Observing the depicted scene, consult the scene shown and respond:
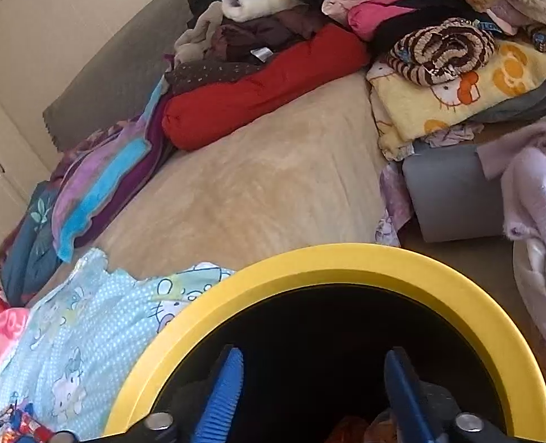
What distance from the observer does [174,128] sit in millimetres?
790

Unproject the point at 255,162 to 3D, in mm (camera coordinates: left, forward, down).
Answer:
(27, 529, -91)

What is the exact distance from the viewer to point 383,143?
694 millimetres

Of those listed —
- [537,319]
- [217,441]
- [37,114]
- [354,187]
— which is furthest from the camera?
[37,114]

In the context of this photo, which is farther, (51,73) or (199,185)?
(51,73)

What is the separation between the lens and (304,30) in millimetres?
751

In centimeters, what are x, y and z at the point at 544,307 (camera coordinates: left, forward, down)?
(-26.7, 25.6, 7.6)

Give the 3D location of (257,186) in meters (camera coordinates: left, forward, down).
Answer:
(0.022, 0.475, -0.049)

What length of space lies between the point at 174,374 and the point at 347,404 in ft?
0.587

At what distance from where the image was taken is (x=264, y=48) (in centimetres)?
81.1

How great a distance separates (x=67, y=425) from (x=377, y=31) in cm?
84.3

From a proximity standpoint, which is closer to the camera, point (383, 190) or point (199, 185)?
point (199, 185)

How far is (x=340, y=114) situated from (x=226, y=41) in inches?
14.39

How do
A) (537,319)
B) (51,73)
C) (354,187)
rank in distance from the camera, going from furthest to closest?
(51,73)
(354,187)
(537,319)

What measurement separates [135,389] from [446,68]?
675 millimetres

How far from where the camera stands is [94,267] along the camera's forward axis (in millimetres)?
573

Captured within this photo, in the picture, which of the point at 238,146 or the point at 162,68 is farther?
the point at 162,68

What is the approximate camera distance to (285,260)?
0.803 feet

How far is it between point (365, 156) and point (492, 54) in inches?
13.36

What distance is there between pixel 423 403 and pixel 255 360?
20.8 centimetres

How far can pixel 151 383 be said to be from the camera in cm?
22.6

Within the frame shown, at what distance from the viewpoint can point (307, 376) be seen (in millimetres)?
280

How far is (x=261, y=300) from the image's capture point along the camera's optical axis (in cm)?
24.9
